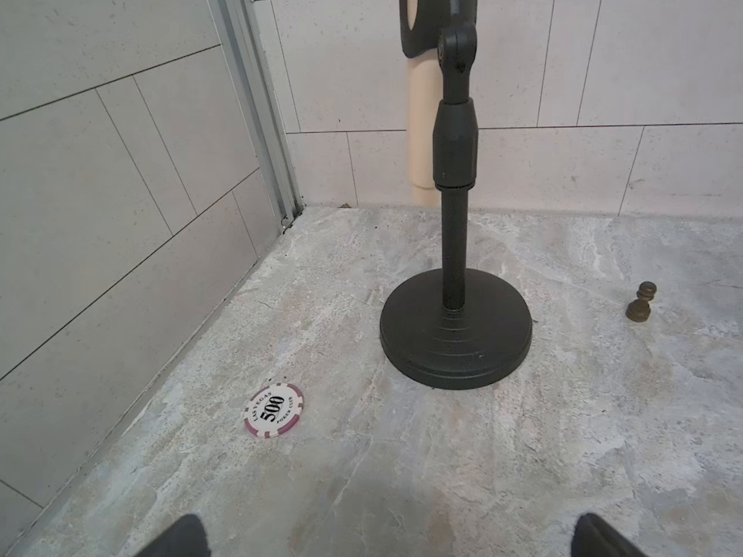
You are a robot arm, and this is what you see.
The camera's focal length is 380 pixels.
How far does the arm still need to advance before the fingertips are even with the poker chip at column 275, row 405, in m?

It's 0.142 meters.

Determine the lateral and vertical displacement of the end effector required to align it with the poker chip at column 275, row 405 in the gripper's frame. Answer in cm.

You'd move 7.8 centimeters left and 8.3 centimeters down.

